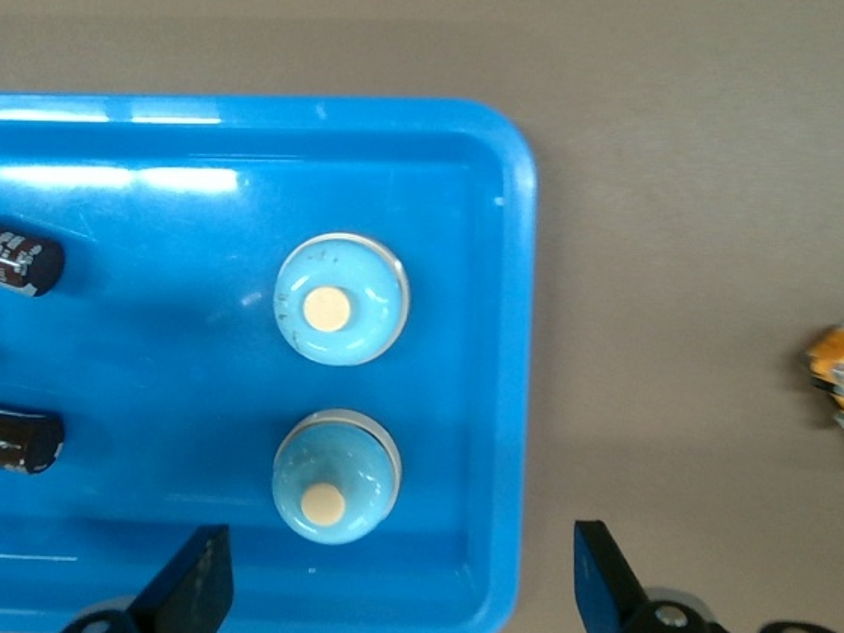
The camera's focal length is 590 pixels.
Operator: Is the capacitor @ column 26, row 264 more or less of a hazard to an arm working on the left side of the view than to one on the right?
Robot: more
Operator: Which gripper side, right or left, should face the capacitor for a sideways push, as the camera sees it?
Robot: left
